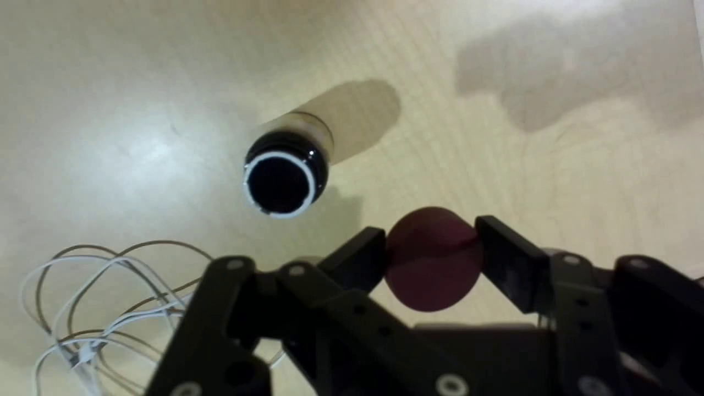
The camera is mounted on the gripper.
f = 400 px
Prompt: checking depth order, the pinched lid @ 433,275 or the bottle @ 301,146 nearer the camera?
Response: The pinched lid

